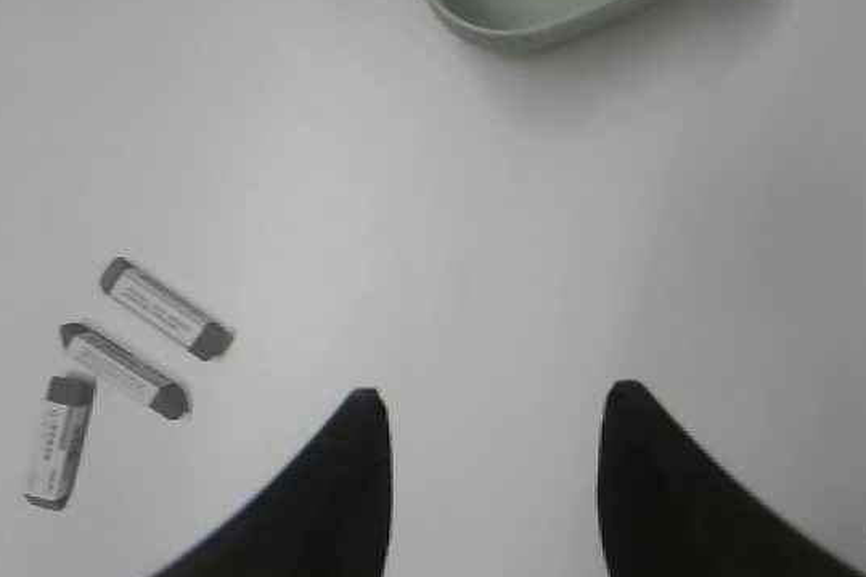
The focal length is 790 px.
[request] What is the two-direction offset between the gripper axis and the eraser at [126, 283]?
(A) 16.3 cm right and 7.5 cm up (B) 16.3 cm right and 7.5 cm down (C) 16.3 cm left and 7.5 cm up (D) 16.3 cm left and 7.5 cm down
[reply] D
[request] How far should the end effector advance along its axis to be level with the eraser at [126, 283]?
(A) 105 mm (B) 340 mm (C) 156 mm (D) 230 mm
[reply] D
